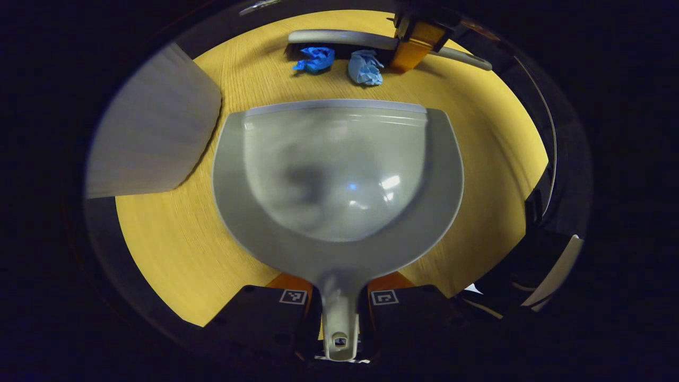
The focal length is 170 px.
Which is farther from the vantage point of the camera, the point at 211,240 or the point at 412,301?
the point at 211,240

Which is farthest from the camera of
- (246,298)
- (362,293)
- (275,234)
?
(275,234)

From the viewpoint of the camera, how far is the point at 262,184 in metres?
0.13

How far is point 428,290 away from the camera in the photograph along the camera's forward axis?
68mm

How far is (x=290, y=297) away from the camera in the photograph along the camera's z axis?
2.71 inches

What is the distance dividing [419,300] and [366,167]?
0.12m

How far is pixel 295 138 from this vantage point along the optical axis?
13.3 centimetres

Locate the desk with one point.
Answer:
(159, 228)

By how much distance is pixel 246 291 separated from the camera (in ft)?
0.22

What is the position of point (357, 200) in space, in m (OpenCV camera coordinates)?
(0.015, 0.008, 0.139)

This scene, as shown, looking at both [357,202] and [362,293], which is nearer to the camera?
[362,293]

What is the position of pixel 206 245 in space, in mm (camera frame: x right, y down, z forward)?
(-152, 69, 137)

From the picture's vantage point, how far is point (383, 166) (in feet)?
0.45

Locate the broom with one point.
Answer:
[339,37]

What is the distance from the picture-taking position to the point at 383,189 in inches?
5.48

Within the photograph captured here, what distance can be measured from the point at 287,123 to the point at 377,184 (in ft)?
0.32

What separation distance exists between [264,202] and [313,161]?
58 mm

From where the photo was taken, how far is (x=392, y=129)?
5.24 inches

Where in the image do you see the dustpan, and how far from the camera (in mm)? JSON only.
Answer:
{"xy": [339, 180], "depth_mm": 138}
